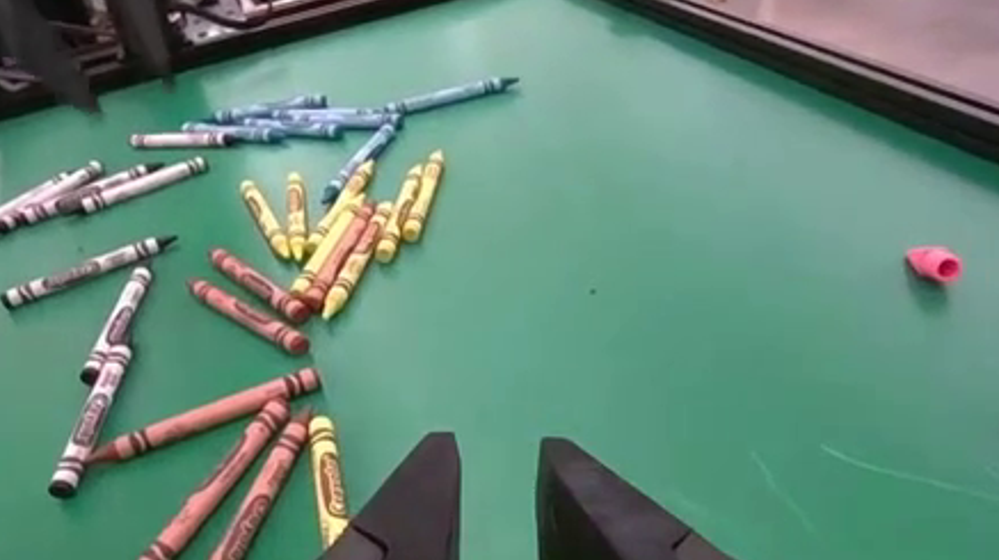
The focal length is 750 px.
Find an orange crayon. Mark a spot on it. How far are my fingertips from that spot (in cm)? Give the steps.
Where the fingertips would meet: pixel (504, 479), depth ~ 10.9 cm
Orange crayon: pixel (293, 385), depth ~ 29.6 cm
Forward = object depth - fingertip depth = 29.6 - 10.9 = 18.7 cm
Right of the fingertips ~ -6.5 cm
Down from the fingertips ~ -0.5 cm
Straight-line distance = sqrt(forward**2 + right**2 + down**2) = sqrt(18.7**2 + (-6.5)**2 + (-0.5)**2) = 19.8 cm
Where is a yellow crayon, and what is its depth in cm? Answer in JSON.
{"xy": [323, 433], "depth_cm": 27.3}
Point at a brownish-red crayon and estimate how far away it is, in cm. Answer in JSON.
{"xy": [206, 497], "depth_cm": 25.5}
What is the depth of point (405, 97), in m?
0.54
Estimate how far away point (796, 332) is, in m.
0.29
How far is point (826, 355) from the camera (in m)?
0.28
